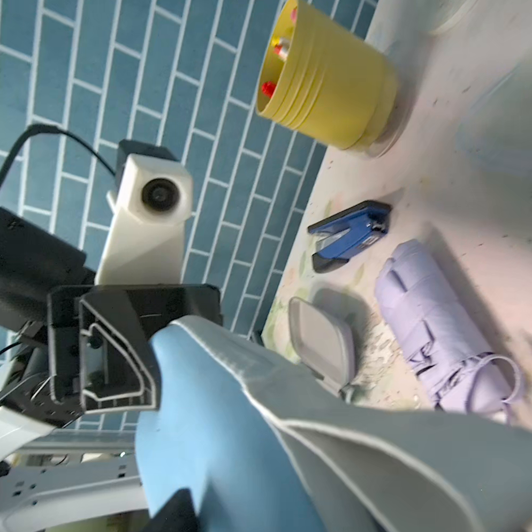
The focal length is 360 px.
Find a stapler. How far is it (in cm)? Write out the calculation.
Pixel: (348, 233)
Edges: (340, 212), (359, 253)
Apparent size = √((359 - 340)² + (253 - 212)²) = 45 px
Actual size ≈ 5.3 cm
Depth = focal length × actual size / apparent size = 360 × 5.3 / 45 = 42.4 cm
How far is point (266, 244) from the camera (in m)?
0.73
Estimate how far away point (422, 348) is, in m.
0.30
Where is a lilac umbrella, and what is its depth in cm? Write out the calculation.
Pixel: (442, 324)
Edges: (410, 367), (472, 320)
Apparent size = √((472 - 410)² + (367 - 320)²) = 78 px
Actual size ≈ 6.2 cm
Depth = focal length × actual size / apparent size = 360 × 6.2 / 78 = 28.6 cm
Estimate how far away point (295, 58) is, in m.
0.37
